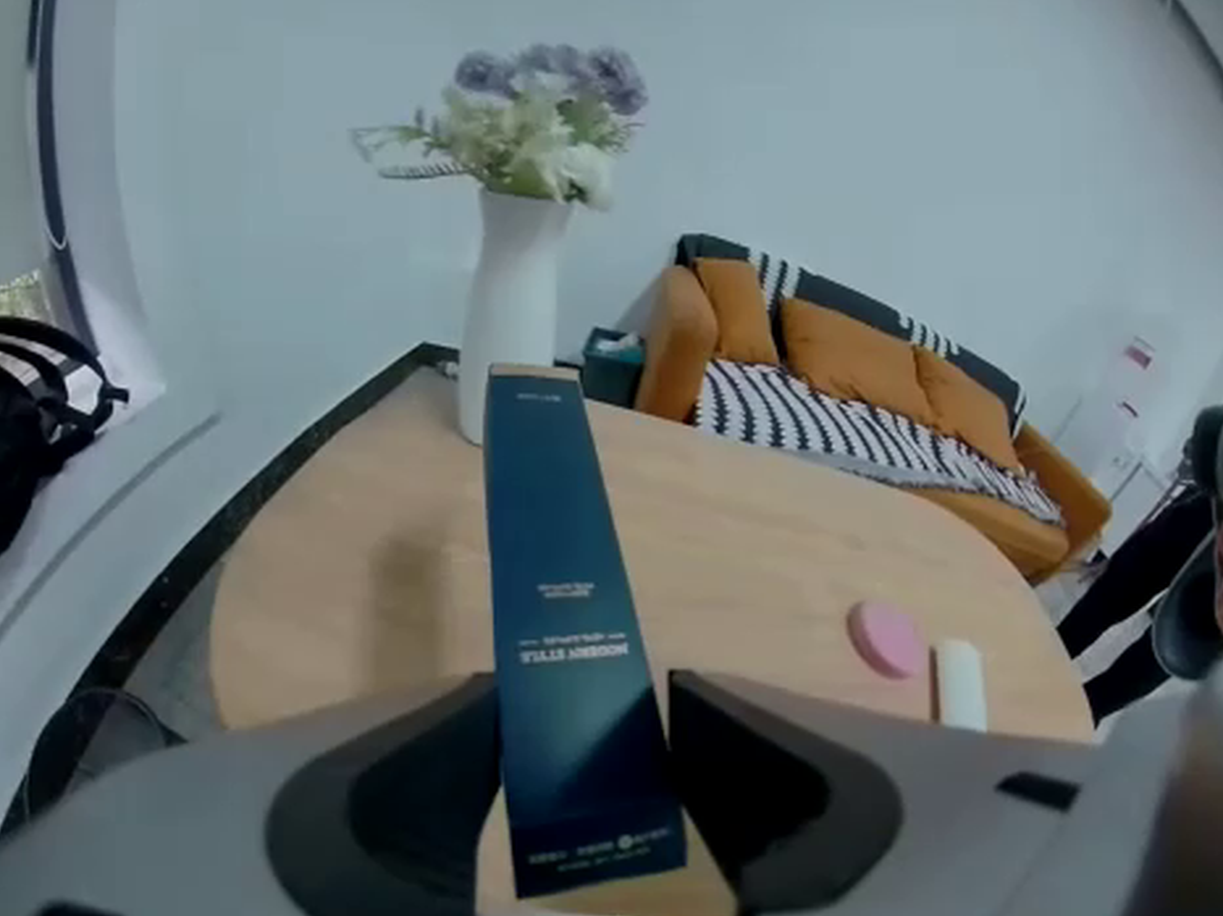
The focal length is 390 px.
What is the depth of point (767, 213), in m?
1.050
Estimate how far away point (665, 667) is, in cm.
25.8
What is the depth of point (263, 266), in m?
0.591
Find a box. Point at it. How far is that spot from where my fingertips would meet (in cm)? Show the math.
Where the fingertips would meet: pixel (607, 664), depth ≈ 11.0 cm
Box: pixel (565, 604), depth ≈ 10.5 cm
Ahead = object depth - fingertip depth = 10.5 - 11.0 = -0.5 cm
Right of the fingertips ≈ -1.2 cm
Down from the fingertips ≈ -2.0 cm
Straight-line distance = √(ahead² + right² + down²) = √((-0.5)² + (-1.2)² + (-2.0)²) = 2.4 cm
